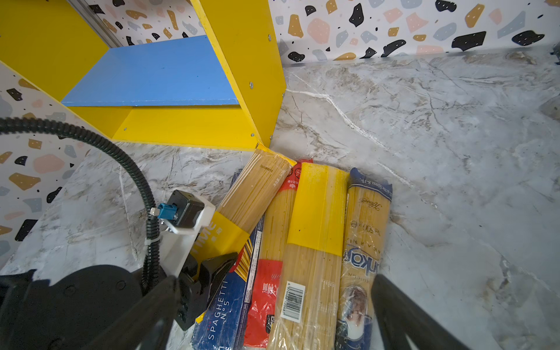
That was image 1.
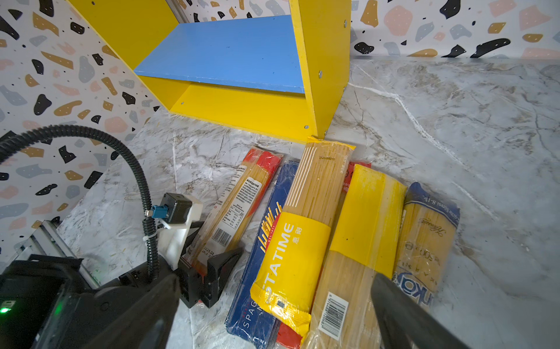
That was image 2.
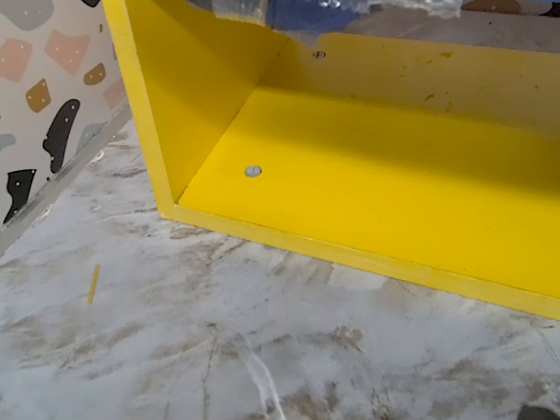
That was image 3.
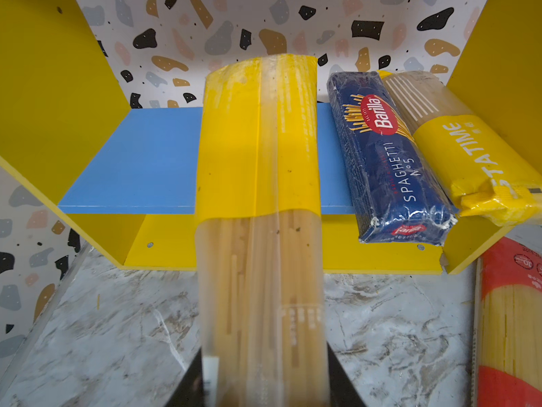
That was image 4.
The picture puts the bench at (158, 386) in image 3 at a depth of 9.0 inches.
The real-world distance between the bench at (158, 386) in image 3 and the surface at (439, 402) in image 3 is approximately 4.4 inches.
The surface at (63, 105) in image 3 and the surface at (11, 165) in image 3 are 2.4 inches apart.
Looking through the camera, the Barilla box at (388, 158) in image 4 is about 8.2 inches away.
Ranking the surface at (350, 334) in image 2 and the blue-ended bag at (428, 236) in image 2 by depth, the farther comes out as the blue-ended bag at (428, 236) in image 2.
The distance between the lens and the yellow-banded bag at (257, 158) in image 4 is 4.1 inches.
